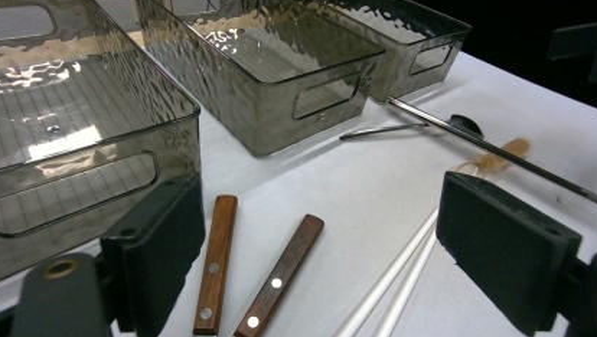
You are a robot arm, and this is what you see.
Question: Could you estimate how far the spot at (273, 23) is from the camera?
Answer: 42.3 cm.

Question: Checking: how far is the spot at (234, 290) from my camera right now?
Answer: 19.5 cm.

Question: How far is the spot at (576, 189) from where the picture was taken?
Answer: I'd estimate 28.4 cm.

Question: For this photo, is the spot at (255, 294) or the spot at (46, 107) closer to the camera?
Answer: It looks like the spot at (255, 294) is nearer.

